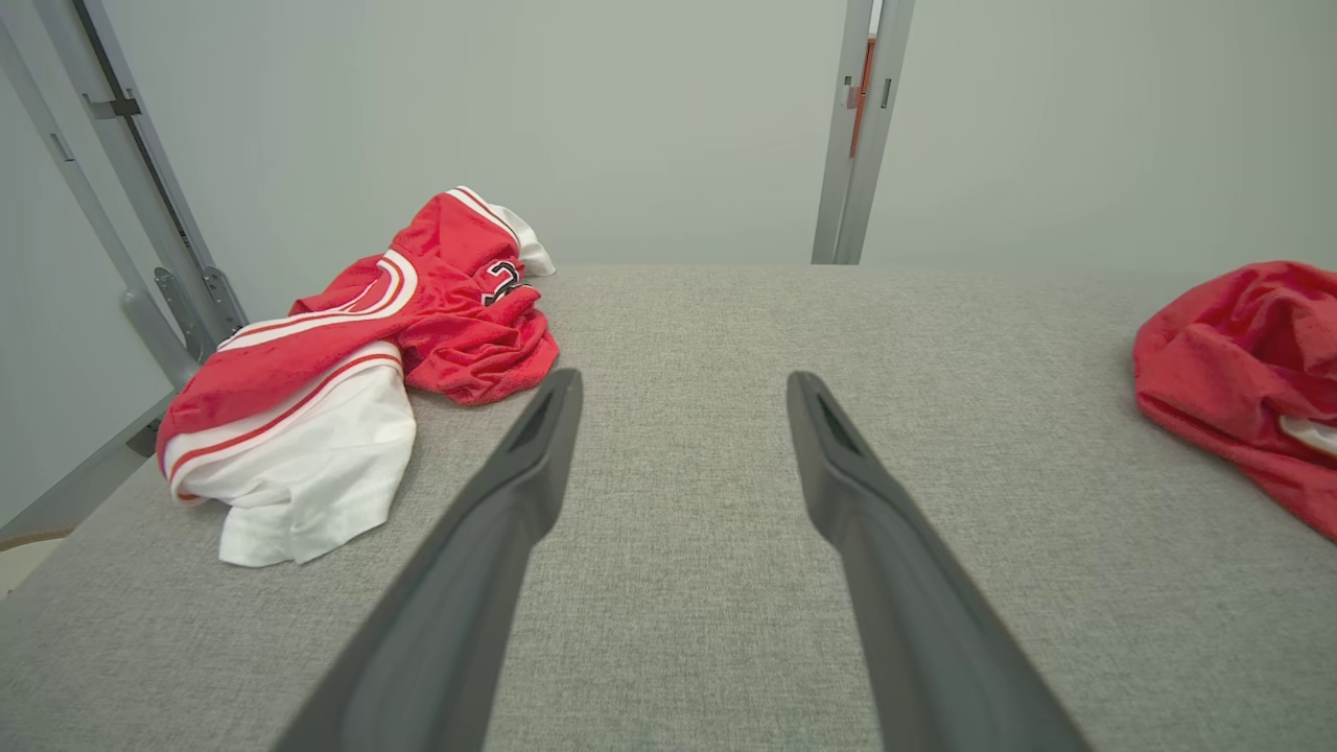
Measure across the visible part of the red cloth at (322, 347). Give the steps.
Physical span: about 20.6 cm
Edge pixels: (174, 399), (521, 279)
Span in pixels = sqrt((521 - 174)^2 + (399 - 279)^2) = 367 px
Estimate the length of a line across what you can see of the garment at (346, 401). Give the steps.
Physical span: about 29.5 cm
Edge pixels: (204, 499), (550, 262)
Span in pixels = sqrt((550 - 204)^2 + (499 - 262)^2) = 419 px
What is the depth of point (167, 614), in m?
0.19
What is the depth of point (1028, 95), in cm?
64.1
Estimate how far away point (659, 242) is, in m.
0.77
